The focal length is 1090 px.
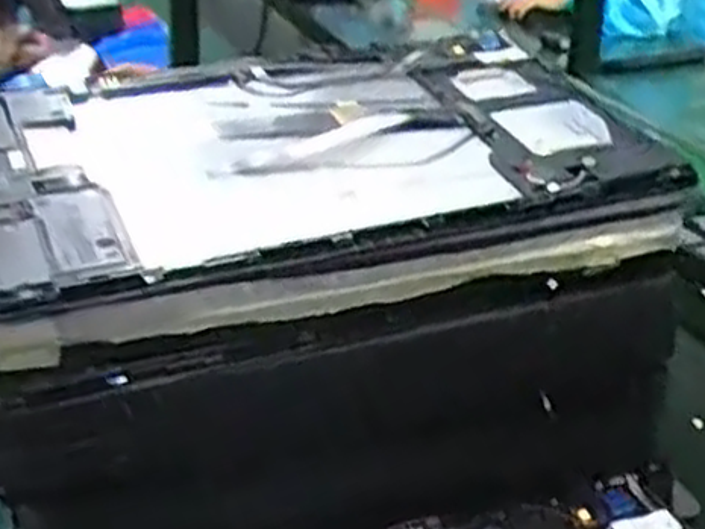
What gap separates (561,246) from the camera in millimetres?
363

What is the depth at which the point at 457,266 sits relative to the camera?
354 millimetres

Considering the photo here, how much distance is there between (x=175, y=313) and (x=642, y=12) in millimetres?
2456

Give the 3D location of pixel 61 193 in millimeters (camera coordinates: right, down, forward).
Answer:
(-96, -24, 364)

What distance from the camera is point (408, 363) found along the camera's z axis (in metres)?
0.36

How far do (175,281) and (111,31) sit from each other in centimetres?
74.0

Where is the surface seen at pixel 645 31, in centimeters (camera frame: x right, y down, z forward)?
(70.5, -56.3, 261.3)

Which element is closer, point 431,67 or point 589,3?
point 431,67

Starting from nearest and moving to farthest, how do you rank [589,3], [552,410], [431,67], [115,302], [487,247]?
[115,302] → [487,247] → [552,410] → [431,67] → [589,3]

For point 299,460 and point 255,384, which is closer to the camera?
point 255,384

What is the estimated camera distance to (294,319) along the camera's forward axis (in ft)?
1.12

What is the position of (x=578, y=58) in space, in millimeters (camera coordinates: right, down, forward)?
(466, -425, 2237)

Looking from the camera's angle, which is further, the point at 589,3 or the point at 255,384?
the point at 589,3

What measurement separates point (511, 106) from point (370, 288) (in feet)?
0.45

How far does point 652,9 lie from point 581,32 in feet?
1.65

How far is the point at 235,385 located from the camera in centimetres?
34.3

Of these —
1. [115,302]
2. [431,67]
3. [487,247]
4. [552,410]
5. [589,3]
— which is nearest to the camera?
[115,302]

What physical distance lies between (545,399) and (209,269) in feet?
0.49

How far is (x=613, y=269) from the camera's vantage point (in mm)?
371

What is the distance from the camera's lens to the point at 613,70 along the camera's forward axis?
89.91 inches

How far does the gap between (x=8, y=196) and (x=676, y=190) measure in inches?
8.86

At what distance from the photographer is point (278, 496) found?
0.39 metres

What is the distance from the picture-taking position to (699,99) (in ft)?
7.83
